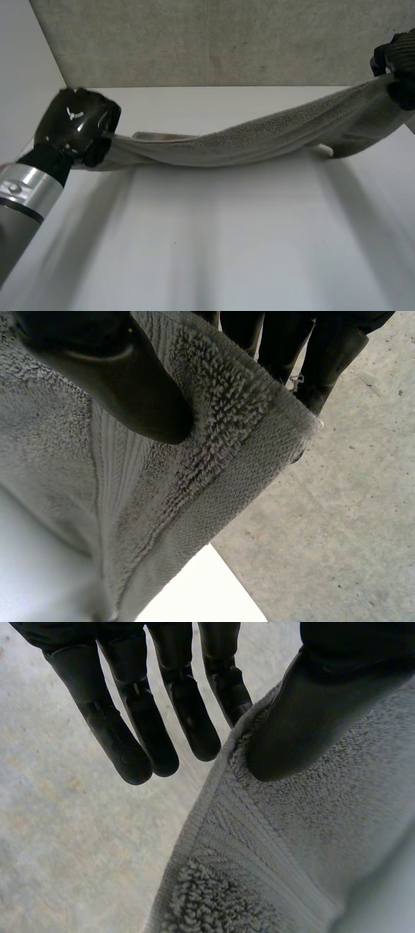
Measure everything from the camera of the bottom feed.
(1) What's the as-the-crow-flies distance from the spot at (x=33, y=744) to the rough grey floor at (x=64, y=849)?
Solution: 0.268 m
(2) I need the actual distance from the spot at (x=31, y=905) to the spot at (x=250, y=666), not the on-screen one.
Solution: 0.895 m
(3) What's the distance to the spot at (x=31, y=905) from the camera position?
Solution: 0.564 m
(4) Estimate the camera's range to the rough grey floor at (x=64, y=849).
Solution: 0.600 m
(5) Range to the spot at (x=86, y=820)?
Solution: 0.623 m
